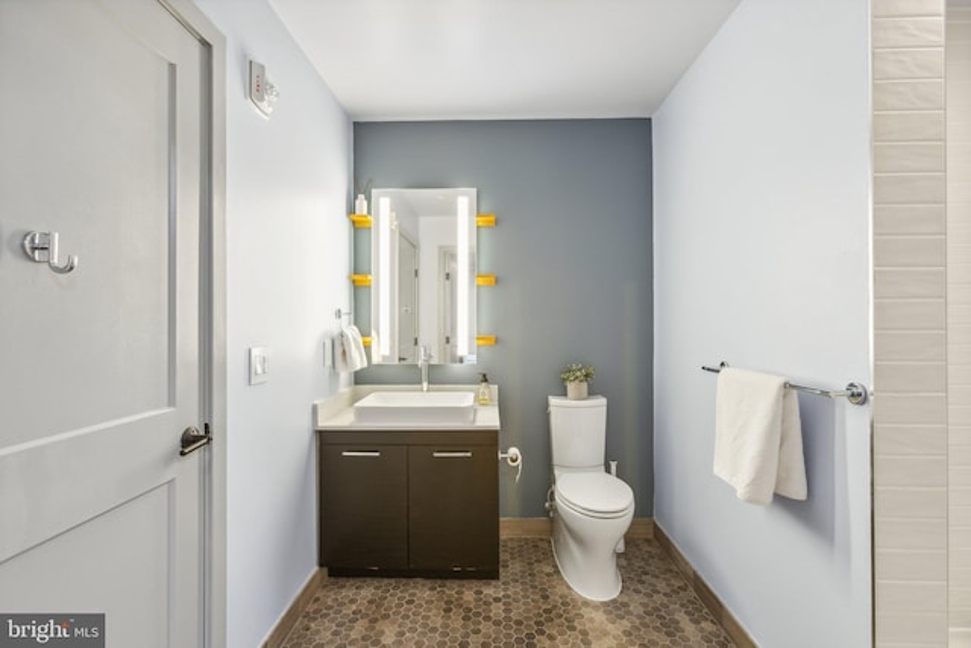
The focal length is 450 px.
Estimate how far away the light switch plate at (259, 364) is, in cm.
154.9
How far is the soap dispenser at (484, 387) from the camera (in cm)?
258.6
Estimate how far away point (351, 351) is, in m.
2.352
